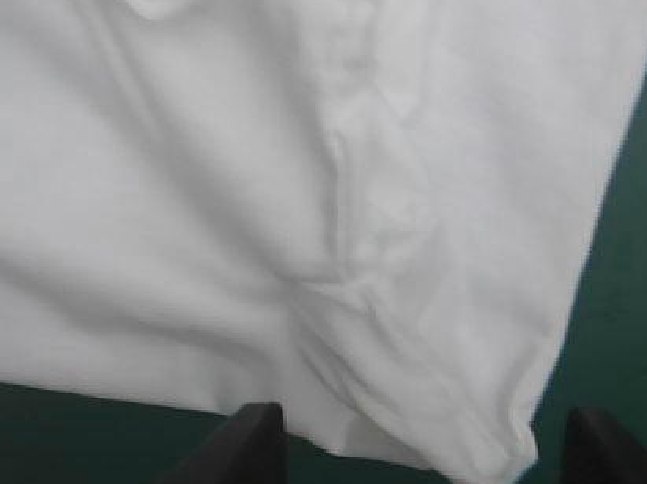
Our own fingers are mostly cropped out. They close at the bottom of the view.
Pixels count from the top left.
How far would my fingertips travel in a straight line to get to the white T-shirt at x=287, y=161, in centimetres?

11.0cm

